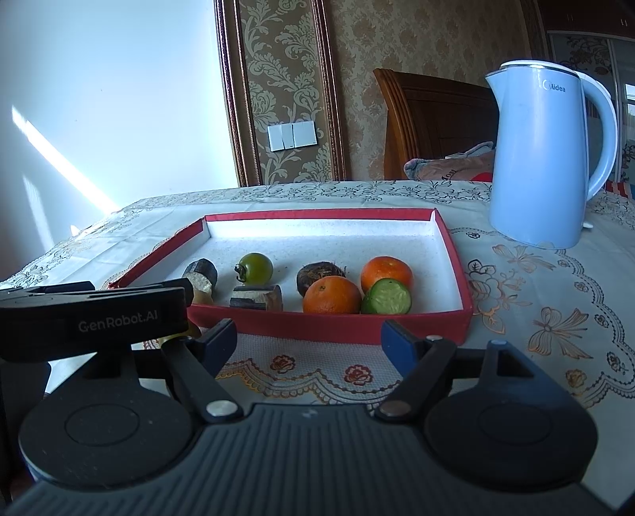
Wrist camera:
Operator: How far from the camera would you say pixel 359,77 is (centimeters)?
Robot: About 105.9 cm.
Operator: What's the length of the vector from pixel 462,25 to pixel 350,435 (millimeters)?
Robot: About 2013 mm apart.
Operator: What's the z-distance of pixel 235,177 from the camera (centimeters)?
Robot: I'd estimate 95.1 cm.
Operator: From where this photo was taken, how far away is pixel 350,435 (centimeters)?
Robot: Around 4.8 cm.
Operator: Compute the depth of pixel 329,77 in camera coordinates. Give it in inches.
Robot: Close to 37.7 in.
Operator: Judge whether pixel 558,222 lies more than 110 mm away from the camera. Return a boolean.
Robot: True
